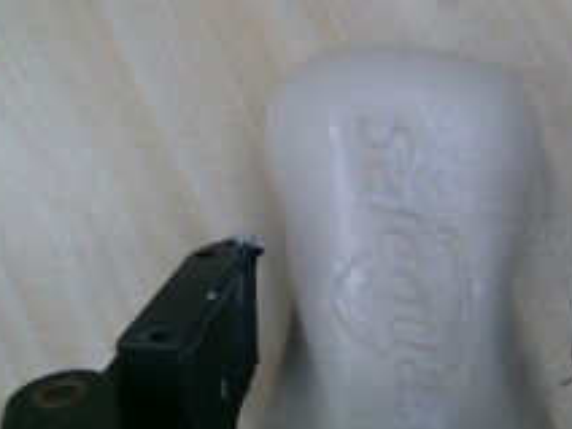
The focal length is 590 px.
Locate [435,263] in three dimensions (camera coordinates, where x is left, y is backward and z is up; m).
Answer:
(-0.024, -0.092, -0.008)

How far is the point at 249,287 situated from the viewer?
0.093 metres

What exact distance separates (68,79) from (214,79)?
0.031 meters

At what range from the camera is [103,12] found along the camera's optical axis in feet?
0.443

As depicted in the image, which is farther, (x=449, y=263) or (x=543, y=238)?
(x=543, y=238)

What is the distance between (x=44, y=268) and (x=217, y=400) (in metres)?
0.066

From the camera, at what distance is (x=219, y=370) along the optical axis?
77mm

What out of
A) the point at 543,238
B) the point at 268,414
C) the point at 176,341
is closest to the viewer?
the point at 176,341

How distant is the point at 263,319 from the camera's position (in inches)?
4.59

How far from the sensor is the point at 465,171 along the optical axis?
0.095 m

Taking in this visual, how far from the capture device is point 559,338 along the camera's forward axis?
119 mm

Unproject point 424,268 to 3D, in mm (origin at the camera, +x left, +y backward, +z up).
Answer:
(-22, -92, -9)

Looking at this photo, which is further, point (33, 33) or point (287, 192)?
point (33, 33)

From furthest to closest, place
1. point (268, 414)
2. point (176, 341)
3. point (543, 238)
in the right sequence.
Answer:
1. point (543, 238)
2. point (268, 414)
3. point (176, 341)

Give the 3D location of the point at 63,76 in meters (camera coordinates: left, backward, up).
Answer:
(0.047, -0.133, 0.029)

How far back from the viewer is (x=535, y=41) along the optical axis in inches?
5.09

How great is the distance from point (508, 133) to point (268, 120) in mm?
43

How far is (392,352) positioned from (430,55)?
2.10 inches

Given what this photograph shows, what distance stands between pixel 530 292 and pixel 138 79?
96 mm

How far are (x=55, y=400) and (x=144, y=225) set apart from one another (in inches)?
2.53

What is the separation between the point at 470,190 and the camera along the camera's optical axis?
0.309 feet

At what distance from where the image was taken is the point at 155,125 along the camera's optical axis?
130mm

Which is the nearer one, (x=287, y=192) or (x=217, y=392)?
(x=217, y=392)
